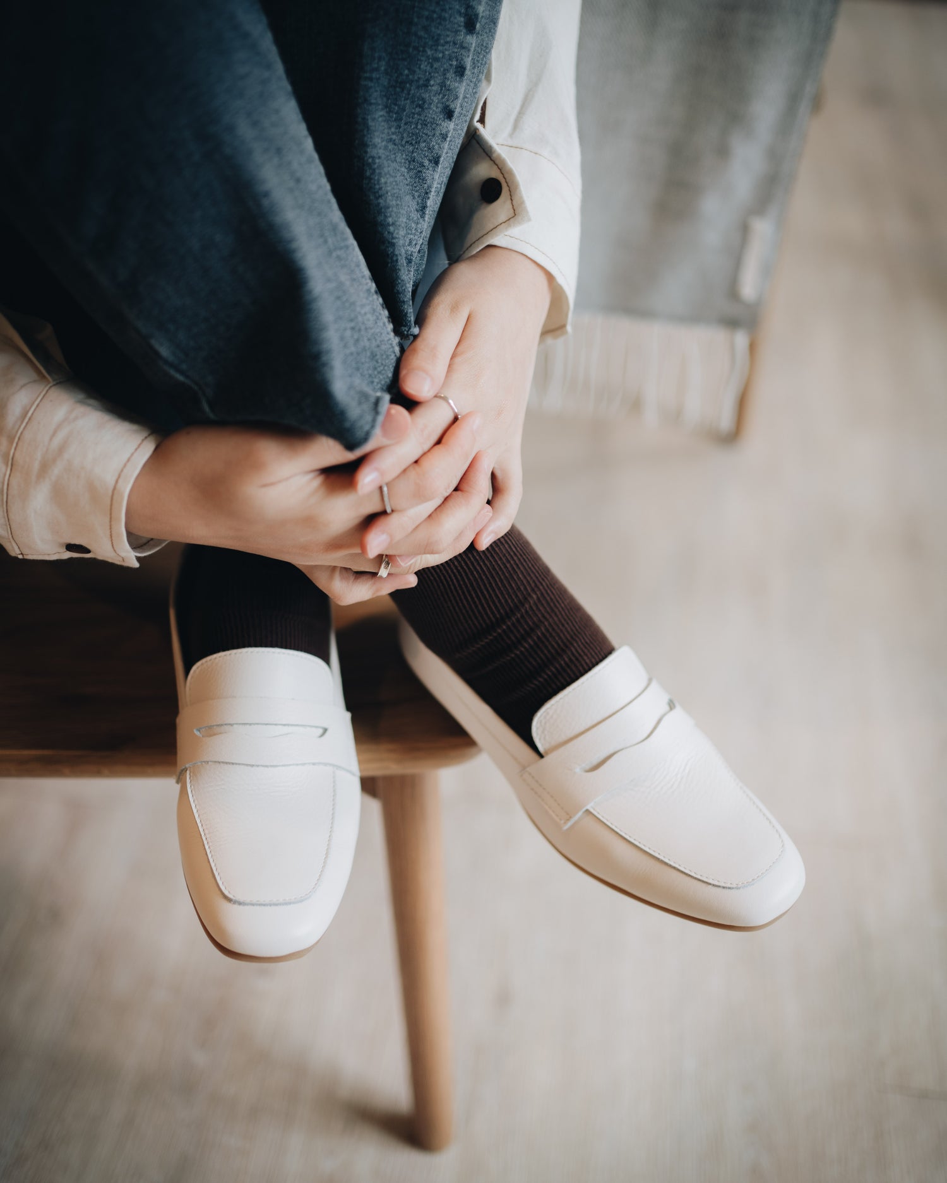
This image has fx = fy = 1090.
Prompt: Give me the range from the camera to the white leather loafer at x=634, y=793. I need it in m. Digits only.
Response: 0.549

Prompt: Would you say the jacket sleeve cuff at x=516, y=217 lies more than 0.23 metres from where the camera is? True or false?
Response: True.

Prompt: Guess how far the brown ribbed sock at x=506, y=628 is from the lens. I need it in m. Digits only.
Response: 0.579

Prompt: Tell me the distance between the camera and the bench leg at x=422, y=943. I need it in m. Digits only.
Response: 0.619

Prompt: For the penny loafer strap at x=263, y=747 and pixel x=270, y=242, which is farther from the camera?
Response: penny loafer strap at x=263, y=747

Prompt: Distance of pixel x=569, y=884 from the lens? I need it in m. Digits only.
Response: 0.833

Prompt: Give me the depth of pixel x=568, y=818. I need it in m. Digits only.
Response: 0.556

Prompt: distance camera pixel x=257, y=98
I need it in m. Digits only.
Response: 0.419

